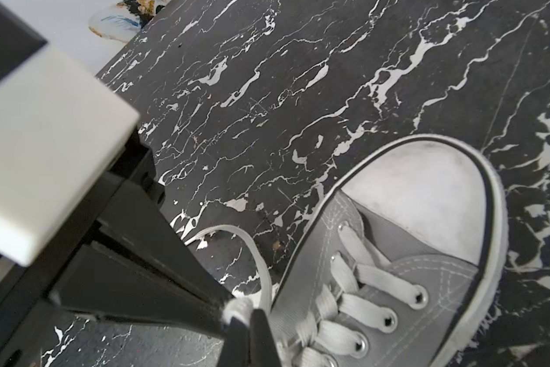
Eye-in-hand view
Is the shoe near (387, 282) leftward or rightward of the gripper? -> right
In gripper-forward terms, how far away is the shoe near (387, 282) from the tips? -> 3.2 centimeters
